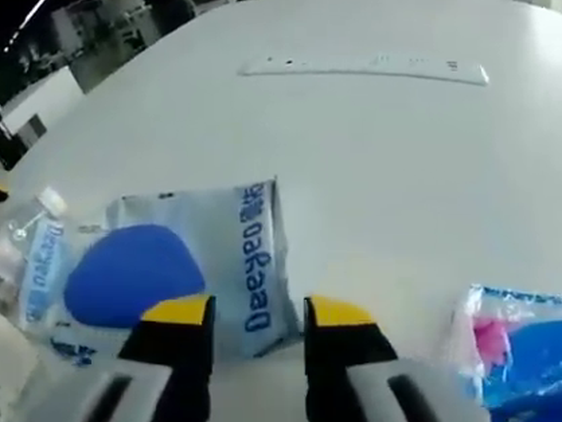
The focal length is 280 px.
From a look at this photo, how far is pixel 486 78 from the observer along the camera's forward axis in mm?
219

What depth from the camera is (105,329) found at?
0.139 metres

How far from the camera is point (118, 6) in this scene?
3468mm

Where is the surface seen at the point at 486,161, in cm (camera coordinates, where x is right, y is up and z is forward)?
(14.8, 2.9, 16.1)

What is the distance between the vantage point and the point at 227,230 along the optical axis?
0.528 feet

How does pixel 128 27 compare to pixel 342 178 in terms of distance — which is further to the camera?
pixel 128 27

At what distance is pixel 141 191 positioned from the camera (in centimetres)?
22.2

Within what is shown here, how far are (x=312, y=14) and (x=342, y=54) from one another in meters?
0.252

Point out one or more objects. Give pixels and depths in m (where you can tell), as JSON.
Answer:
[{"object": "clear pouch", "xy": [195, 265]}, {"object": "counter", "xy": [417, 157], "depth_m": 0.180}, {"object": "blue disc", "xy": [128, 272], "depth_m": 0.157}]

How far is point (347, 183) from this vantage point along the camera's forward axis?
180 mm

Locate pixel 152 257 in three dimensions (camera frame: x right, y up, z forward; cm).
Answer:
(-7.8, -3.1, 16.1)

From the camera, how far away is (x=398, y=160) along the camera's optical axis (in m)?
0.182

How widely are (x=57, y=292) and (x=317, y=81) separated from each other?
312 millimetres

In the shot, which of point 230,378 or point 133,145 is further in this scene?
point 133,145

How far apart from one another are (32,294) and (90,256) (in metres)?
0.067

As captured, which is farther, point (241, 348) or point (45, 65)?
point (45, 65)

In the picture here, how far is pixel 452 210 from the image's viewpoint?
0.148m

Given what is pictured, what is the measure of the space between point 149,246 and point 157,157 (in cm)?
11.6
